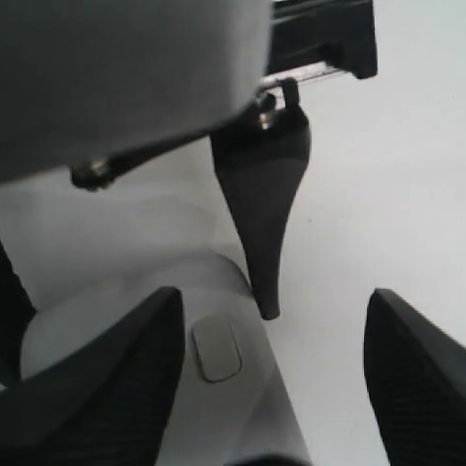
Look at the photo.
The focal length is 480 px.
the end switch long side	1.9 cm.
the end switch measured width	1.2 cm.
